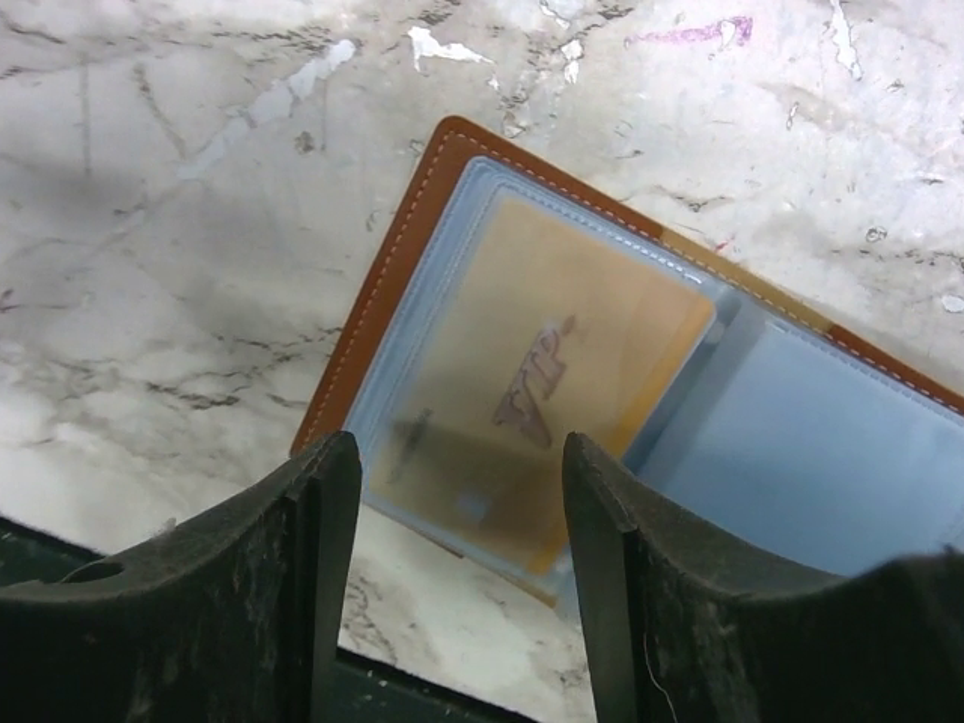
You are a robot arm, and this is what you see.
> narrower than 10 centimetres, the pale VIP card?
Yes.
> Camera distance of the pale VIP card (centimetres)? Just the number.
15.8
